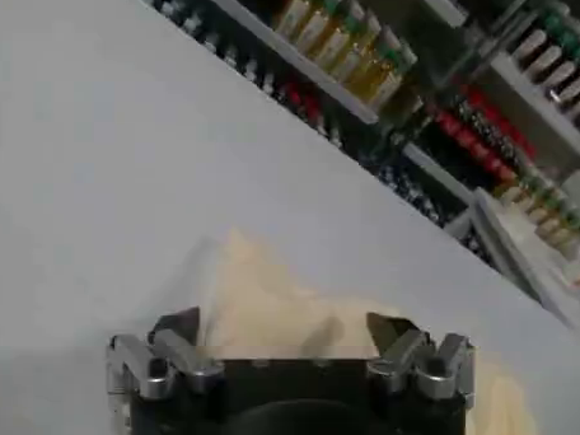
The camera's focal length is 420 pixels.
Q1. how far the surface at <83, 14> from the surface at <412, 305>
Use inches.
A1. around 16.2 inches

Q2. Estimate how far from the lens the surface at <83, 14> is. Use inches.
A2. around 14.4 inches

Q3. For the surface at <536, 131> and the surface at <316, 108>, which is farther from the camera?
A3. the surface at <536, 131>

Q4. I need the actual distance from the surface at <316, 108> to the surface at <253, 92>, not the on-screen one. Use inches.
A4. around 34.4 inches

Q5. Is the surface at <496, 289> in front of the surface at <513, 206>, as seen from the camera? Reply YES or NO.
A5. YES

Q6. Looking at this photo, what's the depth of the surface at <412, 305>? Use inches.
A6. around 16.4 inches

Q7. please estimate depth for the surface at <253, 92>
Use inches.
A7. around 20.7 inches

